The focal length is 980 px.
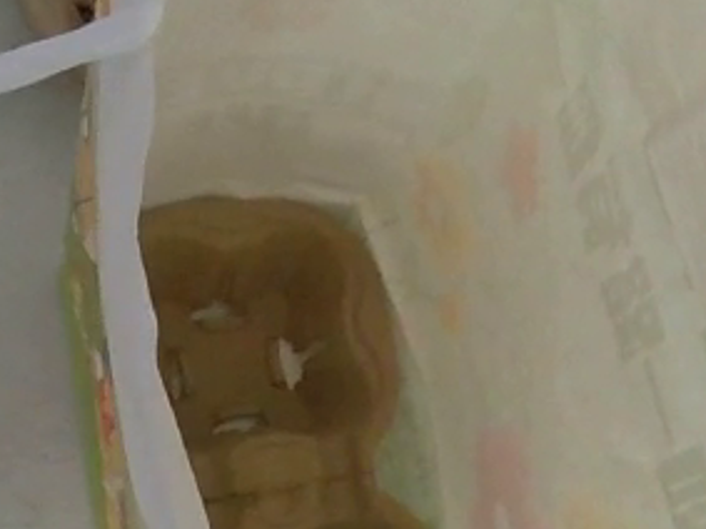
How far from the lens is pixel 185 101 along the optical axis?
0.32 meters

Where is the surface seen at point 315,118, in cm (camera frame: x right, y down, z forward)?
(-1.3, -4.8, 33.7)

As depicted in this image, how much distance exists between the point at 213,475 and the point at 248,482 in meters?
0.01

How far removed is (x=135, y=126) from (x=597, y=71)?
180mm

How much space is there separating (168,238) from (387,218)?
0.09 m

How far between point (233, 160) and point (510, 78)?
103 millimetres

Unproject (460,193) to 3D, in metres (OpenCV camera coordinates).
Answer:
(0.037, -0.024, 0.343)

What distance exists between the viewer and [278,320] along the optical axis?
377 millimetres

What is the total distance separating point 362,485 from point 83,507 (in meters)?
0.10

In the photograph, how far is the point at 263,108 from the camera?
328 mm

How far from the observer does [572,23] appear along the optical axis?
277mm

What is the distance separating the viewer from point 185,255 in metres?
0.36

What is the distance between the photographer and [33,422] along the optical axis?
36.0 centimetres

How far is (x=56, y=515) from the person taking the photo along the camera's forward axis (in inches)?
13.79

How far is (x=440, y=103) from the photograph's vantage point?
0.33 metres

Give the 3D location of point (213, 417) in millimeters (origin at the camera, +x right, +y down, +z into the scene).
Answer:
(-51, 57, 357)

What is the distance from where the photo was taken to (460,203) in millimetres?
344
